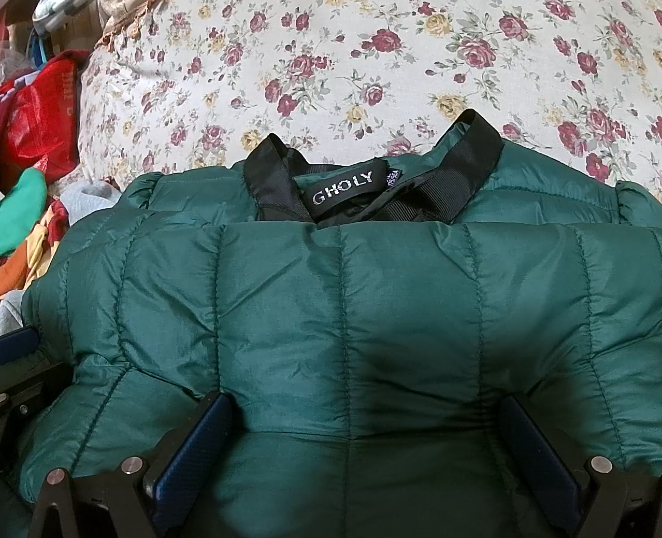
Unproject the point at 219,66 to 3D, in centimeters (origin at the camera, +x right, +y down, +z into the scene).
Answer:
(-13.8, -24.5, 31.2)

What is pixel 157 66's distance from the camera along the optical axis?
14.28 inches

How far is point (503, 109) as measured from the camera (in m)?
0.197

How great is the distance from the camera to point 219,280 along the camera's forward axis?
118mm

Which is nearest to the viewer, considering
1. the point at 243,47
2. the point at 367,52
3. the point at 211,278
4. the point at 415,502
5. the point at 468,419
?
the point at 415,502

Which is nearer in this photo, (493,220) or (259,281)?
(259,281)

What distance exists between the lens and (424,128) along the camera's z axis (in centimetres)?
22.0

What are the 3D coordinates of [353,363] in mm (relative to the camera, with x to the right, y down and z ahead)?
(7, 32, 104)

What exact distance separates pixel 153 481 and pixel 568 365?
0.143 metres

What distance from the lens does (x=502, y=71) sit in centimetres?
19.2

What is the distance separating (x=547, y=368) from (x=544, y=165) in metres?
0.121

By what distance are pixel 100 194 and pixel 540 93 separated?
473mm

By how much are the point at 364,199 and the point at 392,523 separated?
0.151 metres

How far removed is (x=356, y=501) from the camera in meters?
0.080

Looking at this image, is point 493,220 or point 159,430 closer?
point 159,430

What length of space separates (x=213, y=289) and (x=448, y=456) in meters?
0.106

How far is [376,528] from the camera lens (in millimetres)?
70

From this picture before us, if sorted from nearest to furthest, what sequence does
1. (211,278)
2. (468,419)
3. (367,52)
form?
(468,419)
(211,278)
(367,52)

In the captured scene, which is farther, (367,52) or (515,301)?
(367,52)

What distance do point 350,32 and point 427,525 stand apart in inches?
13.07

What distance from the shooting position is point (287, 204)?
0.183 metres

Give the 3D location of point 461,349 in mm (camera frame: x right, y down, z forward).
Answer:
(45, 27, 101)

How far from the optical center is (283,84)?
0.873 ft
